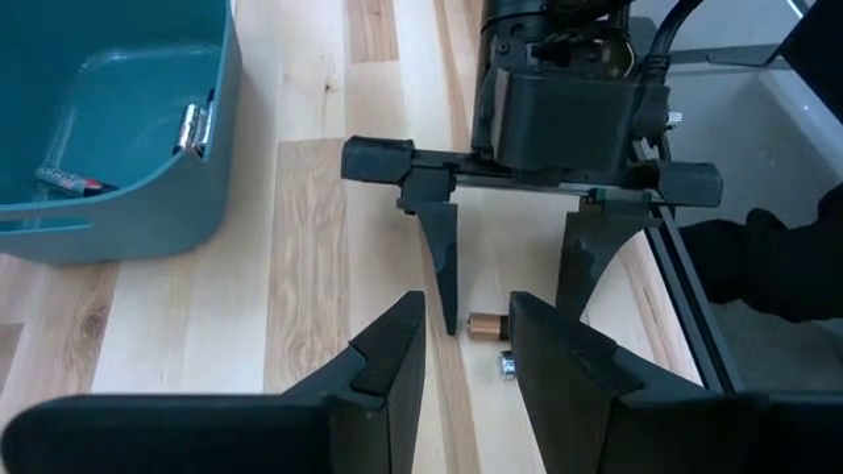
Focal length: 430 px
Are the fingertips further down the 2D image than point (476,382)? No
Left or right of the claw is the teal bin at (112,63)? left
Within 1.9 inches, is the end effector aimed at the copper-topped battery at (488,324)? No
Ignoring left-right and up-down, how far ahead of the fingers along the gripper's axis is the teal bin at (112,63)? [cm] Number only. 24.8
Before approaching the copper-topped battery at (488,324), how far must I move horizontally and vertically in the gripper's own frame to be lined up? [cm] right: 2.4 and down: 6.8
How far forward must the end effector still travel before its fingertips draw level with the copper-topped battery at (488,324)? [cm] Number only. 10.8
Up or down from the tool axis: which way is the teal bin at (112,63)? up
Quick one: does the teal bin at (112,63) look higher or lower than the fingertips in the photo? Higher
